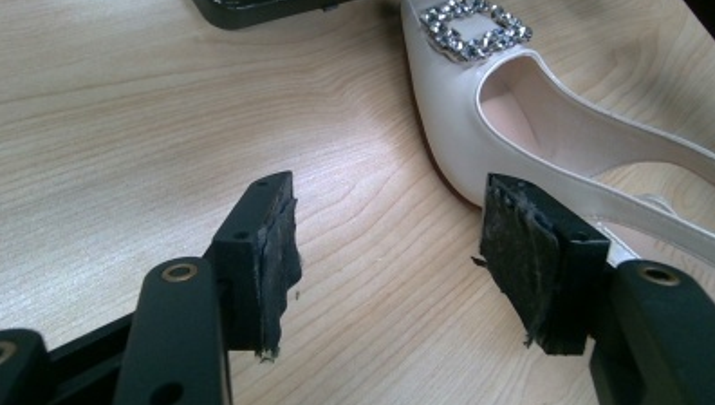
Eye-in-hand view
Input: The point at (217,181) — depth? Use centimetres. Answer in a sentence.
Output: The distance between the lens and the point at (217,181) is 16.1 centimetres.
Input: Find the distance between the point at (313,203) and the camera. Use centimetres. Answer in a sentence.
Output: The camera is separated from the point at (313,203) by 17.5 centimetres.
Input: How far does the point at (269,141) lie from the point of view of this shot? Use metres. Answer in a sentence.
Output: Along the camera's viewing axis, the point at (269,141) is 0.177 metres out.
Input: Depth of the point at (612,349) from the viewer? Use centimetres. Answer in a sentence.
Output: In this image, the depth of the point at (612,349) is roughly 7.2 centimetres.
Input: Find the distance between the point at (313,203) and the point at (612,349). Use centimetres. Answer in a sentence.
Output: The real-world distance between the point at (313,203) and the point at (612,349) is approximately 12.6 centimetres.
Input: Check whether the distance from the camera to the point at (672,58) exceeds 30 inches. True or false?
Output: false
